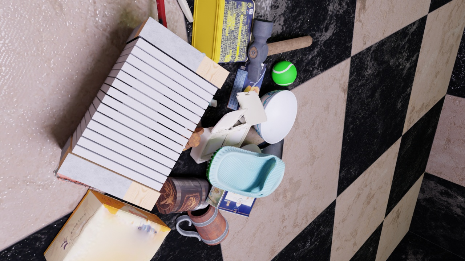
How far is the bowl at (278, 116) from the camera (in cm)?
88.1
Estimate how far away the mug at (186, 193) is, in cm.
76.4
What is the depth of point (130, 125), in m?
0.474
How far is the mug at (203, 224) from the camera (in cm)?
85.0
